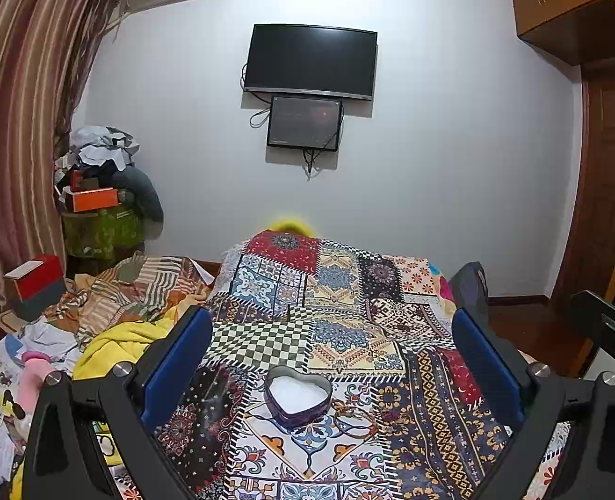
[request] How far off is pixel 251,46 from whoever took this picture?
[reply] 1328 millimetres
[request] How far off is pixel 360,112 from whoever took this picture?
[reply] 1483 millimetres
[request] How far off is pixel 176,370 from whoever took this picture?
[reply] 88 millimetres
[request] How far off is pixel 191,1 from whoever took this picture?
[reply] 1274 millimetres
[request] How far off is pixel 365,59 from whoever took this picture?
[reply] 1323 millimetres
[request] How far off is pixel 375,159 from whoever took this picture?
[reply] 1564 millimetres
